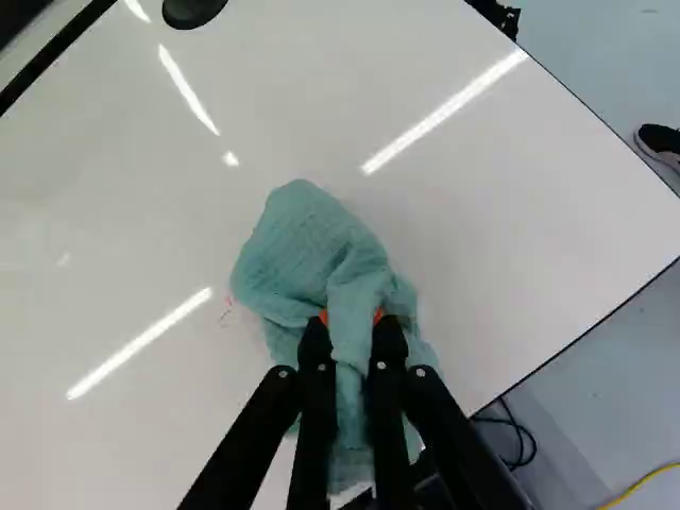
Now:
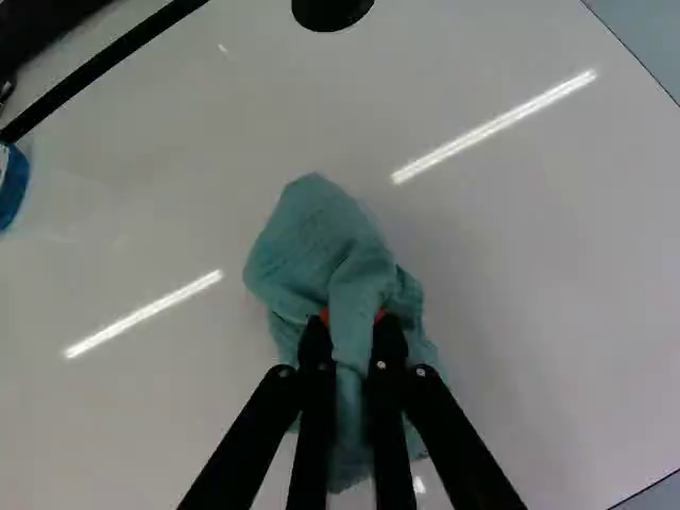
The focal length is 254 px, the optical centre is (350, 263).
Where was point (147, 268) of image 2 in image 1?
[59, 268]
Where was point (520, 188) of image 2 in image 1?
[364, 139]
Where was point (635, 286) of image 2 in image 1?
[470, 206]
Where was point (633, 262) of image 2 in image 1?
[466, 186]
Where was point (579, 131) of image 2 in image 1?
[410, 79]
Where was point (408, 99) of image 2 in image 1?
[264, 76]
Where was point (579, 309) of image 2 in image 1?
[423, 235]
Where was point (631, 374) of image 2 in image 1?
[475, 285]
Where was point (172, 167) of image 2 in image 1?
[72, 174]
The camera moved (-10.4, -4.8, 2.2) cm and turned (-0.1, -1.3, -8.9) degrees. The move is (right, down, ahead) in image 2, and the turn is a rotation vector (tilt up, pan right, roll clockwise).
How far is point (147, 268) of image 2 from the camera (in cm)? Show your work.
Match in image 1: (59, 268)
Lens distortion: too large to triangulate
Estimated depth ≈ 24.9 cm
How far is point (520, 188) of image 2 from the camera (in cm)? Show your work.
Match in image 1: (364, 139)
Lens distortion: small
Without the rotation = (364, 139) rotated by (0.1, 1.3, 8.9) degrees = (389, 142)
Disparity in x = 389 - 520 = -131 px
Pixels from centre = 389 - 350 = 39 px
Depth = (focal length · move right - pixels from centre · move ahead) / disparity = (254 · (-10.4) - 39 · 2.2) / (-131) = (-2641.6 - 85.8) / (-131) = -2727.4 / (-131) = 20.8 cm
